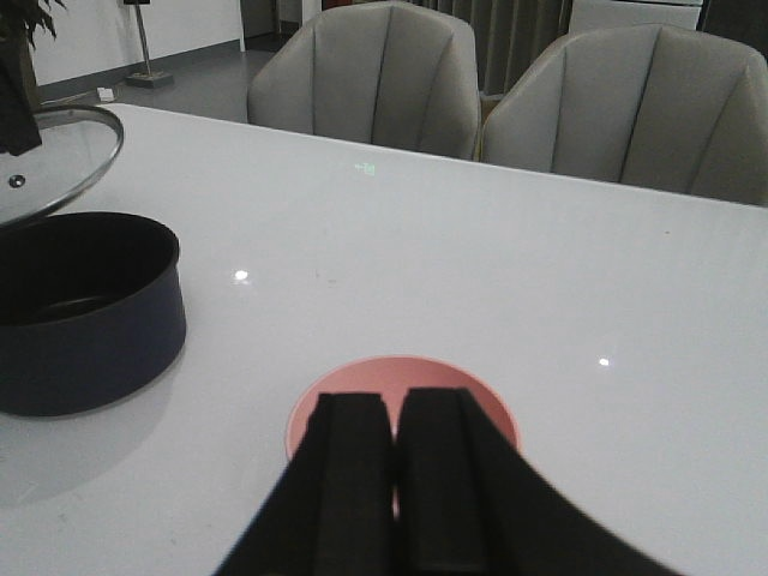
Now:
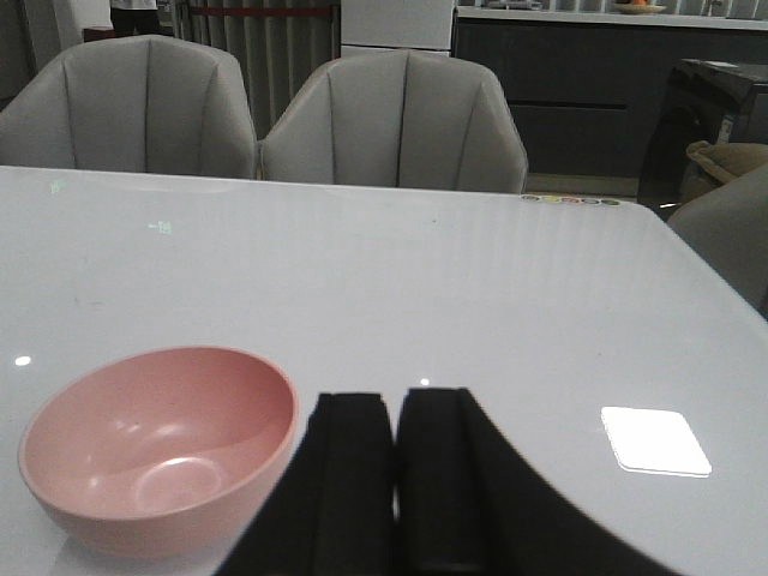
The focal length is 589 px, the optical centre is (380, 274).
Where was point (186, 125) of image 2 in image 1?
[414, 95]
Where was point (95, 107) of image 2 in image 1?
[336, 72]
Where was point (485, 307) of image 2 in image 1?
[714, 351]
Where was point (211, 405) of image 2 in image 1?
hidden
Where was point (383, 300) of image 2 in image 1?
[597, 322]
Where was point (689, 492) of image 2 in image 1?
out of view
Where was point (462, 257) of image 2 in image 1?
[693, 283]
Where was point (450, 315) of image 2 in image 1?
[672, 352]
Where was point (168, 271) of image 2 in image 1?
[390, 256]
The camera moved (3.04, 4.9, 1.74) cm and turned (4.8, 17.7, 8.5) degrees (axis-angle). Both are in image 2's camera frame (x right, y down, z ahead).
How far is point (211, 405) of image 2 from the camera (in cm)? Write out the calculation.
Match in image 1: hidden, so can't triangulate
Depth ~ 37.5 cm
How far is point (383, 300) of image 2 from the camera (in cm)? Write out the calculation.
Match in image 1: (597, 322)
Lens distortion: small
With the camera's turn undone = (597, 322) rotated by (-4.8, -17.7, -8.5) degrees = (415, 350)
Shift in y = 350 - 300 = 50 px
Pixels from centre = 350 - 274 = 76 px
Depth = (focal length * move down - pixels from centre * move ahead) / shift = (589 * 4.9 - 76 * 1.74) / 50 = (2886.1 - 132.24) / 50 = 2753.86 / 50 = 55.1 cm
